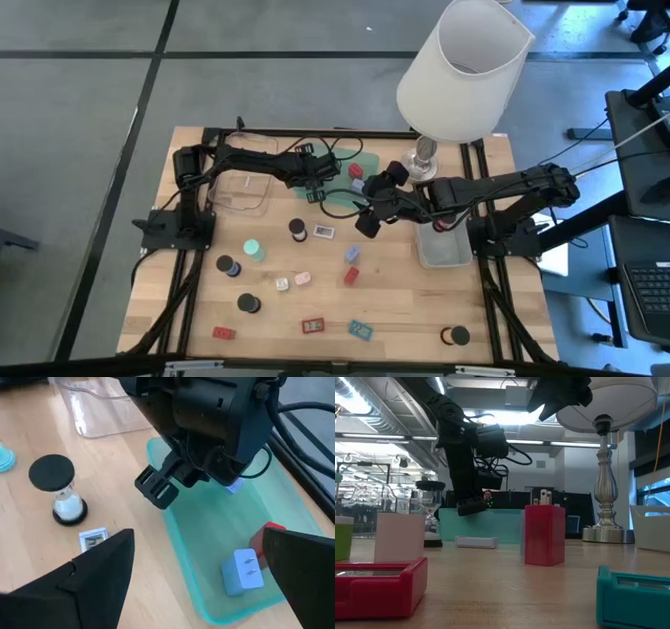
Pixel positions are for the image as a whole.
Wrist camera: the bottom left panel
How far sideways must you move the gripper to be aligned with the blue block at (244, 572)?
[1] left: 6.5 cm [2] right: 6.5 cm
[2]
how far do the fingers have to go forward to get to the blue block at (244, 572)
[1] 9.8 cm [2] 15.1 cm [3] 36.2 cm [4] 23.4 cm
[2]
